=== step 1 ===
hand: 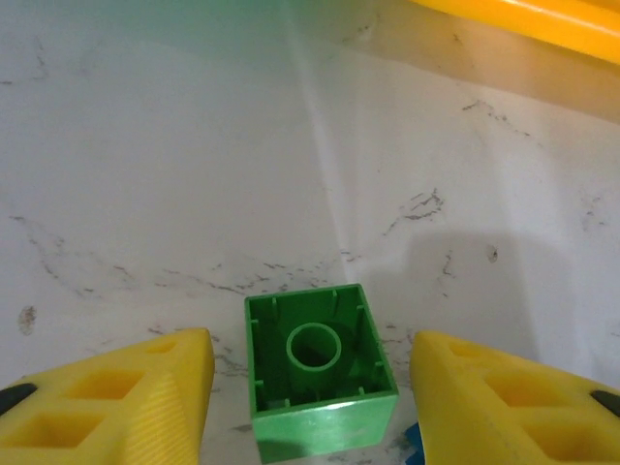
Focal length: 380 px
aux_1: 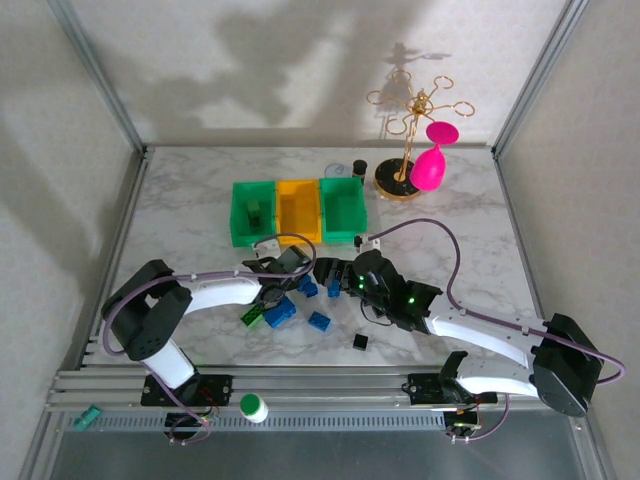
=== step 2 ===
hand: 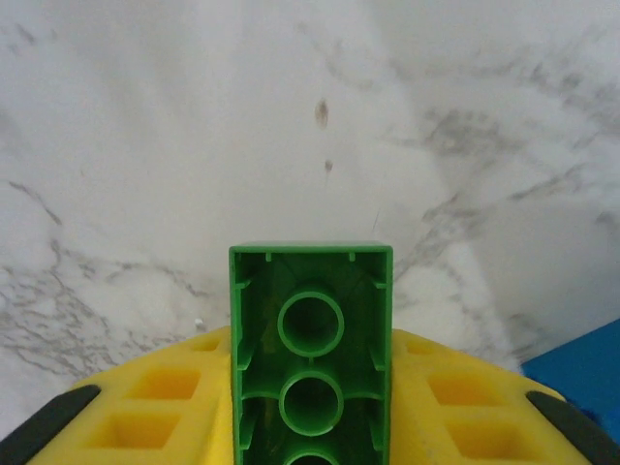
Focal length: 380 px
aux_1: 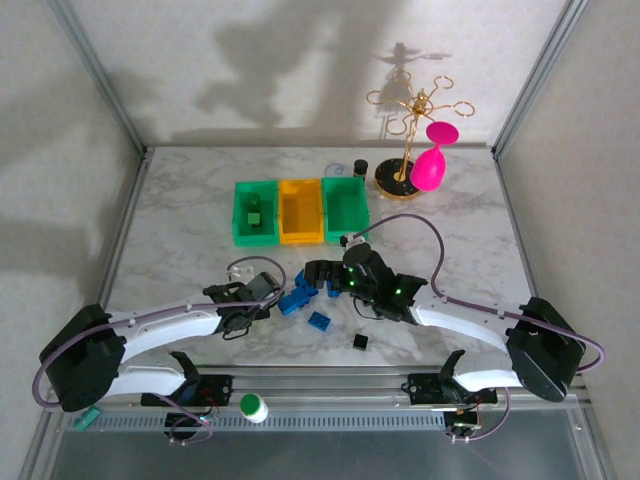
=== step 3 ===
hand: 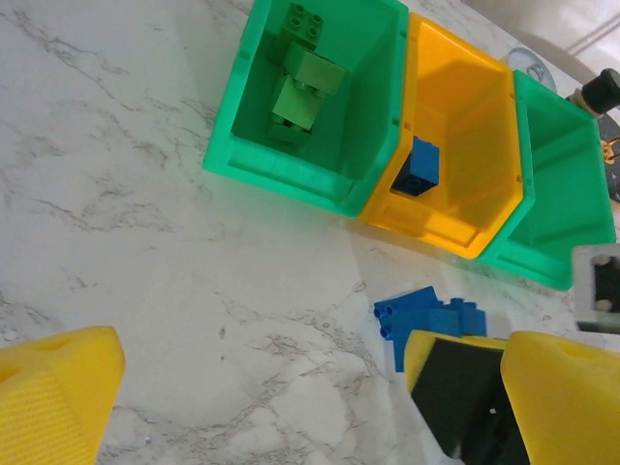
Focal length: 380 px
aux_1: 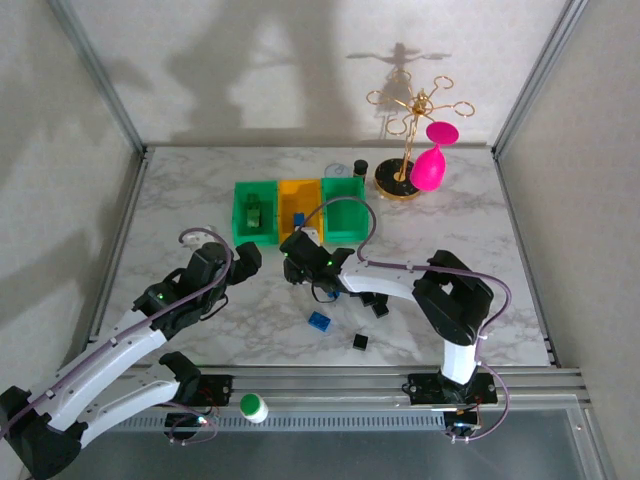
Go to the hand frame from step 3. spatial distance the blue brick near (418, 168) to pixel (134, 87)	9.3 inches.
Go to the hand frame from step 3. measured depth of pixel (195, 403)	9.3 inches.
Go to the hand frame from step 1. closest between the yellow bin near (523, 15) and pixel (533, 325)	The yellow bin near (523, 15).
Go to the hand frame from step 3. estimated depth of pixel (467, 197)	13.8 inches.
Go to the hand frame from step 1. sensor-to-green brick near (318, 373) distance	3.3 inches.
